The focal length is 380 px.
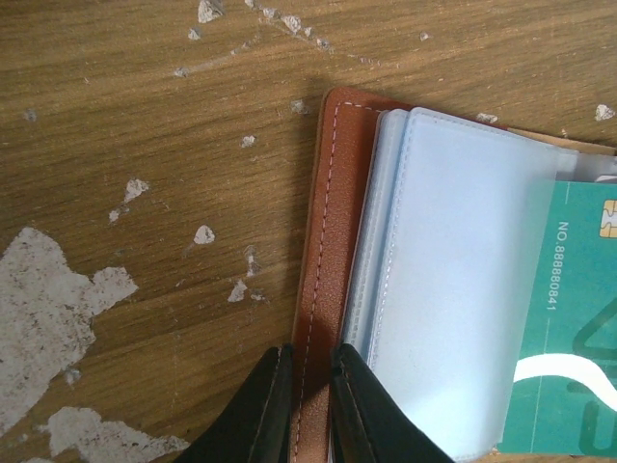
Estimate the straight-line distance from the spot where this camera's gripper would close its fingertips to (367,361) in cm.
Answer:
1.6

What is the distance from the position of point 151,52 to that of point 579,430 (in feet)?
0.526

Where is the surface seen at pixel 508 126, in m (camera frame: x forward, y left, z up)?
(0.113, -0.061, 0.033)

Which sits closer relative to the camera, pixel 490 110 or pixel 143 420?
pixel 143 420

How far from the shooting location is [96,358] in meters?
0.084

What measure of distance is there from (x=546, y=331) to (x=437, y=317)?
38 millimetres

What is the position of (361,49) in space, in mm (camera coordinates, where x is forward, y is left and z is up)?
(97, -14, 48)

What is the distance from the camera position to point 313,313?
9.6 centimetres

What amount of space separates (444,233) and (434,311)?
0.022 m

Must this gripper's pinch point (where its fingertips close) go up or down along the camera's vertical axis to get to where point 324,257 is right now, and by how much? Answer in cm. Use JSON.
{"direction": "up", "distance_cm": 2.9}

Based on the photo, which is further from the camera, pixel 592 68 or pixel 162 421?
pixel 592 68

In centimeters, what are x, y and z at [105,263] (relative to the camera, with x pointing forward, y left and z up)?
(8.3, 4.4, -0.6)

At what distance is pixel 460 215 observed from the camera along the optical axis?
103mm

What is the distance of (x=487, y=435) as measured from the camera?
0.114 m

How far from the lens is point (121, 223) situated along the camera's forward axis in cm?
8.3

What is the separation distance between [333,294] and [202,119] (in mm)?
53

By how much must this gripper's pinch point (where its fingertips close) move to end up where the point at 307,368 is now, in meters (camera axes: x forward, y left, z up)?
(0.002, 0.001, 0.000)

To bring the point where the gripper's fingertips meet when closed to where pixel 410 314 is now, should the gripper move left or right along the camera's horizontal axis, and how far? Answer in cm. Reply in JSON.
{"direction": "right", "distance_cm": 2.7}

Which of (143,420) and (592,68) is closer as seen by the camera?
(143,420)

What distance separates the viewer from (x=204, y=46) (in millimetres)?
85

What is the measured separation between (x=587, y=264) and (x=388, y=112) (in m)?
0.077

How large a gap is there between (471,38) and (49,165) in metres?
0.113

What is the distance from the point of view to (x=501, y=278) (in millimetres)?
110

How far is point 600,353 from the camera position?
0.116 metres

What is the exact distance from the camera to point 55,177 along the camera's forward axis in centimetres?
7.9
